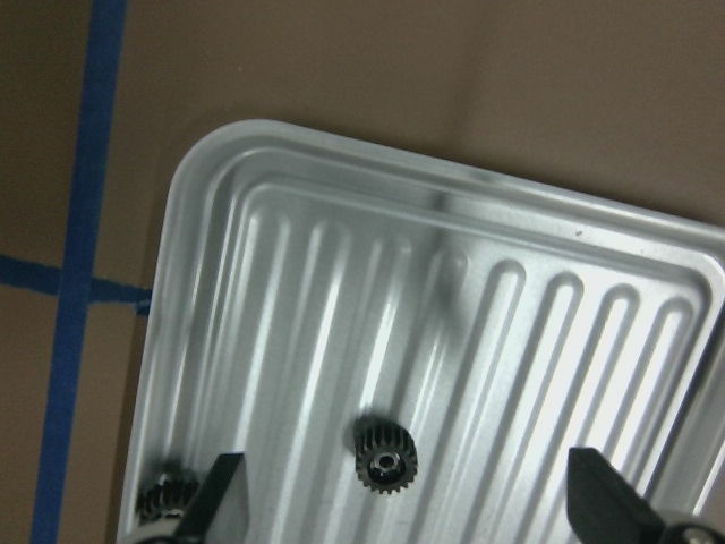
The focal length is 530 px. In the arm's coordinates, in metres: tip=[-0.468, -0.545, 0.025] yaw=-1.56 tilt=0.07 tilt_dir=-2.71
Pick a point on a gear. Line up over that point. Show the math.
Gear: at (386, 458)
Going straight down, the gripper lands at: (397, 428)
Error right in the picture: about -0.003 m
Error up in the picture: about -0.011 m
Picture right, in the arm's axes = (cos(yaw), sin(yaw)) = (cos(-1.56), sin(-1.56)) = (0.011, -1.000)
Picture up, in the arm's axes = (-sin(yaw), cos(yaw)) = (1.000, 0.011)
Move = error right * picture right + error up * picture up = -0.003 * (0.011, -1.000) + (-0.011) * (1.000, 0.011) = (-0.011, 0.003) m
Target = tip + move = (-0.468, -0.545) + (-0.011, 0.003) = (-0.479, -0.542) m
Distance to move = sqrt((-0.011)^2 + 0.003^2) = 0.011 m
Lined up to begin with (within 0.02 m)? 0.011 < 0.02, so yes
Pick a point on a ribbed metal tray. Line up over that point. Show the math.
Ribbed metal tray: at (343, 278)
Going straight down, the gripper lands at: (397, 428)
Error right in the picture: about -0.016 m
Error up in the picture: about 0.052 m
Picture right, in the arm's axes = (cos(yaw), sin(yaw)) = (cos(-1.56), sin(-1.56)) = (0.011, -1.000)
Picture up, in the arm's axes = (-sin(yaw), cos(yaw)) = (1.000, 0.011)
Move = error right * picture right + error up * picture up = -0.016 * (0.011, -1.000) + 0.052 * (1.000, 0.011) = (0.052, 0.017) m
Target = tip + move = (-0.468, -0.545) + (0.052, 0.017) = (-0.416, -0.528) m
Distance to move = sqrt(0.052^2 + 0.017^2) = 0.055 m
Lined up to begin with (within 0.02 m)? 0.055 >= 0.02, so no
